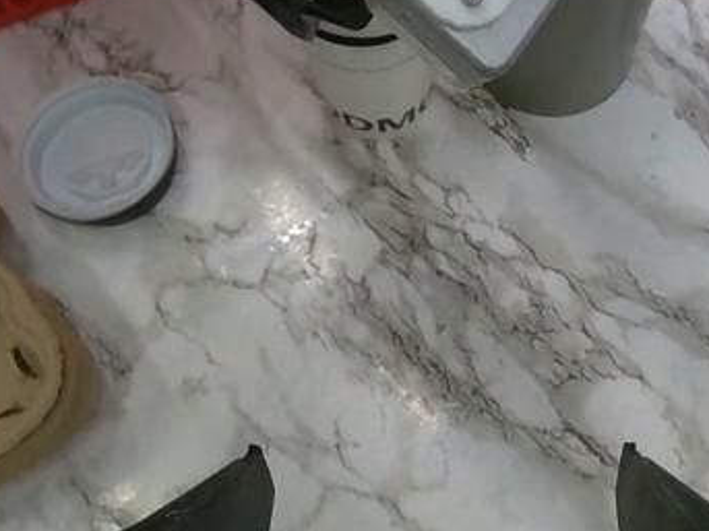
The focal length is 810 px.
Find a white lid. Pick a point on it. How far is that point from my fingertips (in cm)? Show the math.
Where the fingertips would meet: pixel (441, 479), depth ~ 14.9 cm
White lid: pixel (100, 141), depth ~ 47.5 cm
Forward = object depth - fingertip depth = 47.5 - 14.9 = 32.6 cm
Right of the fingertips ~ -21.5 cm
Down from the fingertips ~ -15.6 cm
Distance = sqrt(forward**2 + right**2 + down**2) = sqrt(32.6**2 + (-21.5)**2 + (-15.6)**2) = 42.1 cm
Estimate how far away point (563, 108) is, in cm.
49.2
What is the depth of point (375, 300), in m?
0.468
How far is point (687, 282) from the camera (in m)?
0.478
